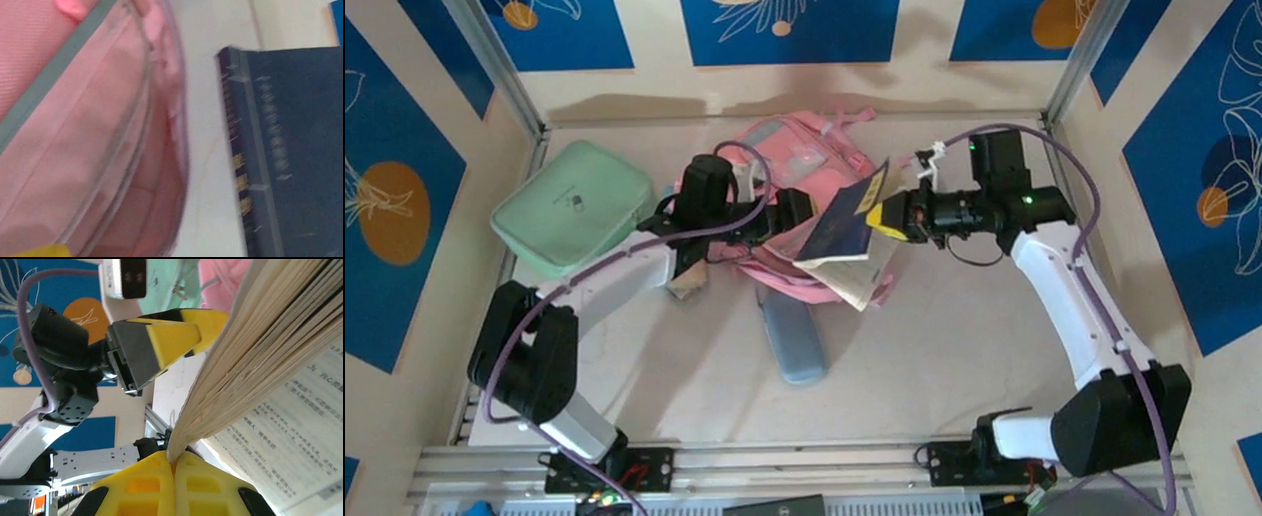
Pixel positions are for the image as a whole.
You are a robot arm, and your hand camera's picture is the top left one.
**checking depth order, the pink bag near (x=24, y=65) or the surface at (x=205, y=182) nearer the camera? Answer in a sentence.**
Of the pink bag near (x=24, y=65) and the surface at (x=205, y=182), nearest the camera position is the pink bag near (x=24, y=65).

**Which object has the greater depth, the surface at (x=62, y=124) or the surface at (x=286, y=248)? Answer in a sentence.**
Ranking the surface at (x=62, y=124) and the surface at (x=286, y=248) by depth, the farther comes out as the surface at (x=62, y=124).

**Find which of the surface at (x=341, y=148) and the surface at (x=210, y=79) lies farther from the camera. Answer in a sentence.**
Out of the surface at (x=341, y=148) and the surface at (x=210, y=79), the one further from the camera is the surface at (x=210, y=79).

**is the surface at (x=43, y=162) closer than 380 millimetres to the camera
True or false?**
true

